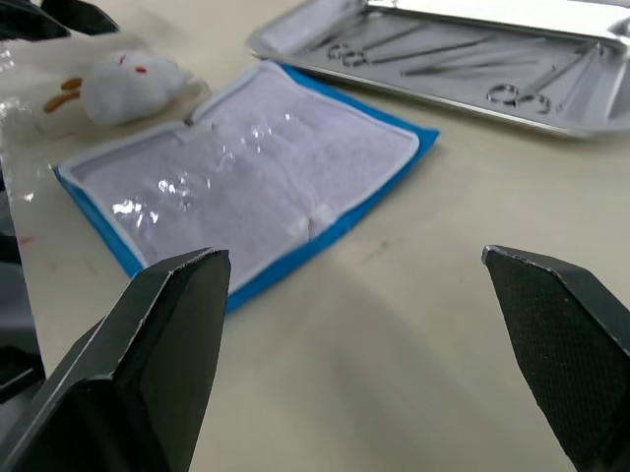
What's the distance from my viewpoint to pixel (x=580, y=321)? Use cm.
6.4 cm

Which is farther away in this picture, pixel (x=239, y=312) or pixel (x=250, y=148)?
pixel (x=250, y=148)

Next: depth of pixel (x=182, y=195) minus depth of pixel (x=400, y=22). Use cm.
-11.9 cm

